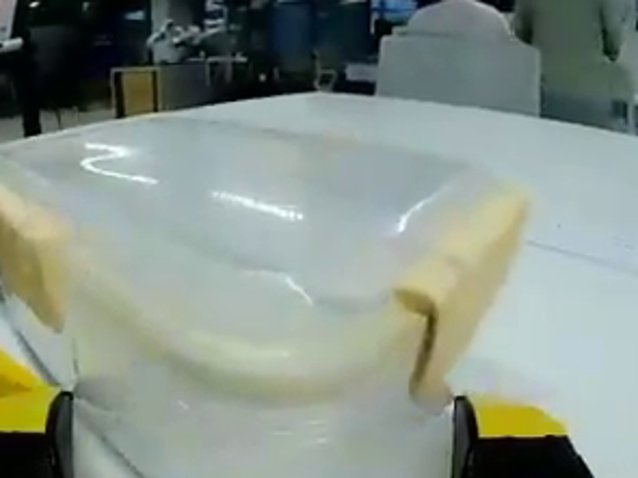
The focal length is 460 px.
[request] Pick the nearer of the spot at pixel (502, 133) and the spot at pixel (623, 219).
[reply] the spot at pixel (623, 219)
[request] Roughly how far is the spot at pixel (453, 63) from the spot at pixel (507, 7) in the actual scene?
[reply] 2.014 m
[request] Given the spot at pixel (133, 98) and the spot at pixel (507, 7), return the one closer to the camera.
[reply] the spot at pixel (507, 7)
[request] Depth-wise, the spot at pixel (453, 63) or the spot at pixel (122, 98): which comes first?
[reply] the spot at pixel (453, 63)
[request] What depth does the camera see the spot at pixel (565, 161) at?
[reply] 0.462 m
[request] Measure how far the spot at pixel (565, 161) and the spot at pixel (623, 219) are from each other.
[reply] 0.188 m
